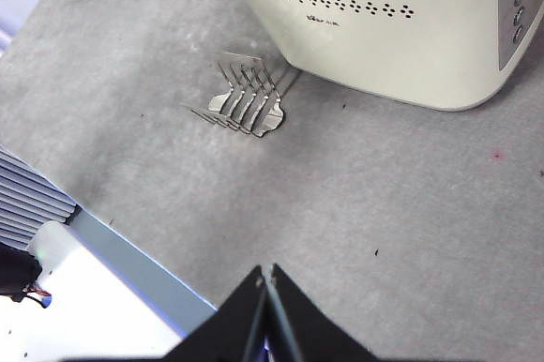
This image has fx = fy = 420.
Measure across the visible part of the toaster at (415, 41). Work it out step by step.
Physical span ≈ 23.7 cm
Opposite edges: (273, 41), (531, 41)
Span in the image = 531 − 273 = 258 px
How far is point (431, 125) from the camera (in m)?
0.41
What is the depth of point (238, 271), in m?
0.45
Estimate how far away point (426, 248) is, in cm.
37.1
